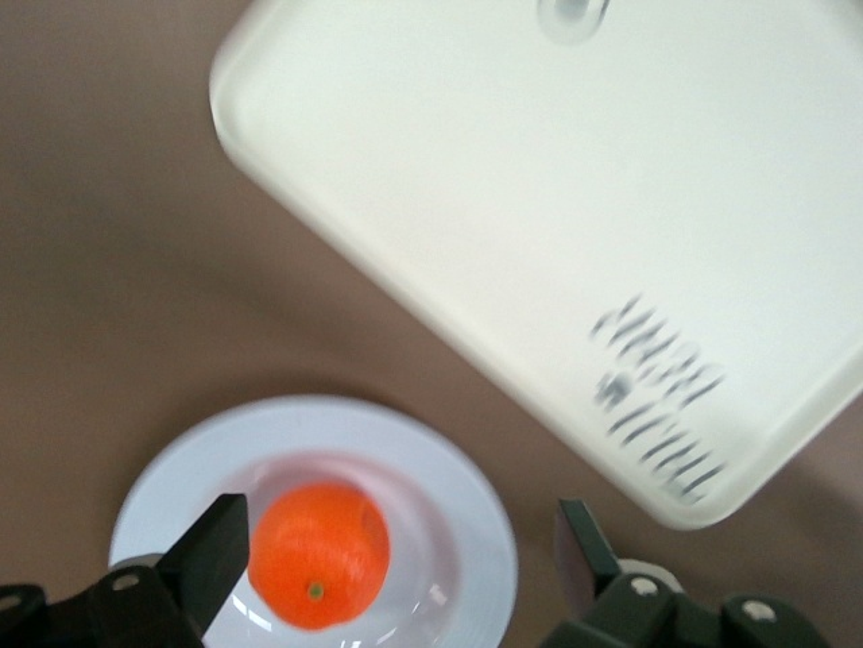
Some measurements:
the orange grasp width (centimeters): 6.9
